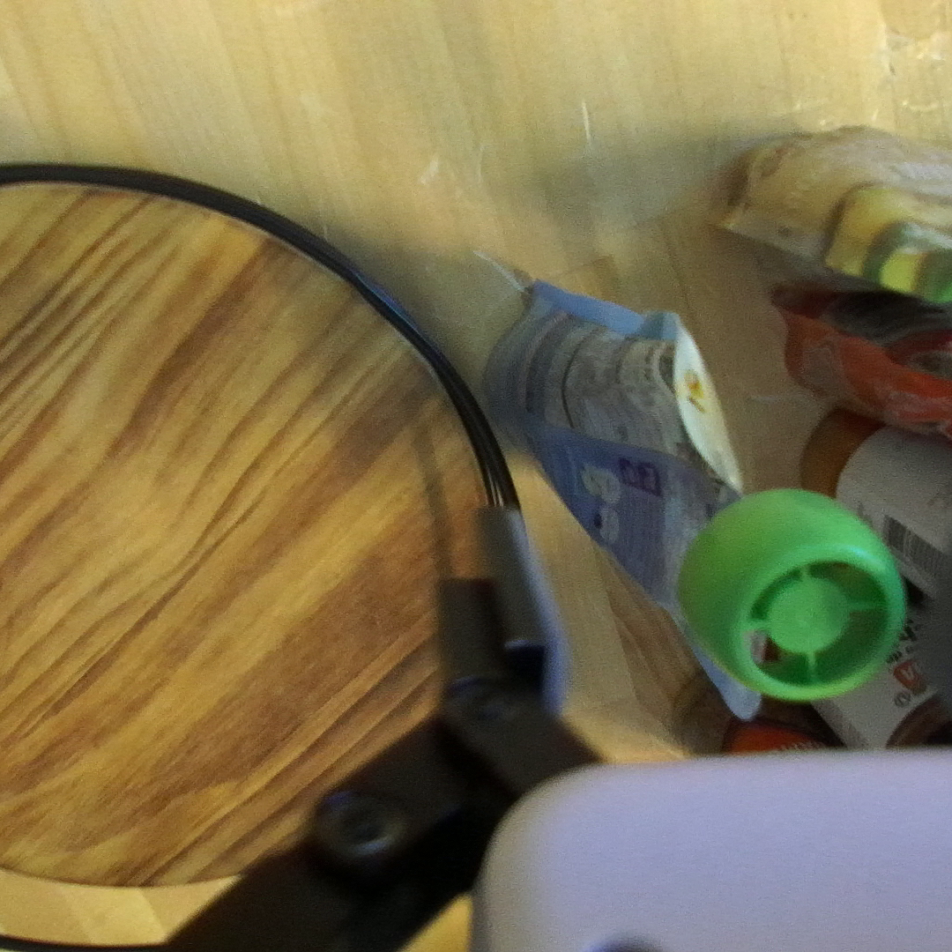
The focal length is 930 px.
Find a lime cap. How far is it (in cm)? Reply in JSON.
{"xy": [793, 603], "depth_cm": 14.0}
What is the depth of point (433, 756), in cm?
10.5
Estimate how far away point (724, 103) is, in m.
0.254
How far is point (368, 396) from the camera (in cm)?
25.4
